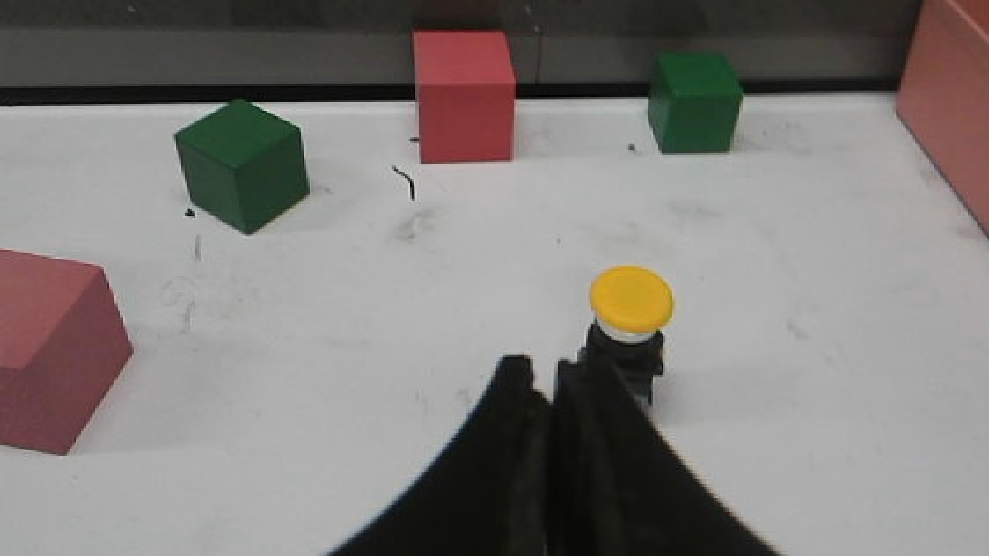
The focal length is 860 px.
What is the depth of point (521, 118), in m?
0.60
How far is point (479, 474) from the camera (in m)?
0.09
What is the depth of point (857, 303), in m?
0.49
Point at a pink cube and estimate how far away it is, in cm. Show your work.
Pixel: (64, 342)
Edge pixels: (65, 261), (65, 451)
Size in the image = 451 − 261 = 190 px
Actual size ≈ 8.1 cm
Depth = focal length × actual size / size in the image = 860 × 8.1 / 190 = 36.7 cm
